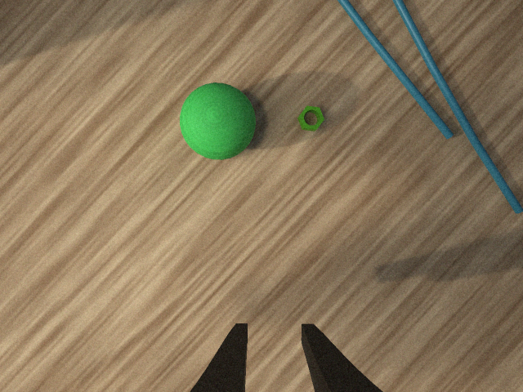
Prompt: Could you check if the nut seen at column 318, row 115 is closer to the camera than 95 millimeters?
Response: no

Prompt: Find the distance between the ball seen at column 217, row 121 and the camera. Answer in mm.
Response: 161

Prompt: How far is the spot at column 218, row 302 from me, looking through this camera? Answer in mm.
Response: 204

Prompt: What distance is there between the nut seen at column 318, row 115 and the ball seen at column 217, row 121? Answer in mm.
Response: 66

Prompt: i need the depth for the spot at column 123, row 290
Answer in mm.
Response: 201

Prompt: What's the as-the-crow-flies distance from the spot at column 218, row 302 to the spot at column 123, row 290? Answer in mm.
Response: 57

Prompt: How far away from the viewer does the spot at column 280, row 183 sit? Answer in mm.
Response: 203

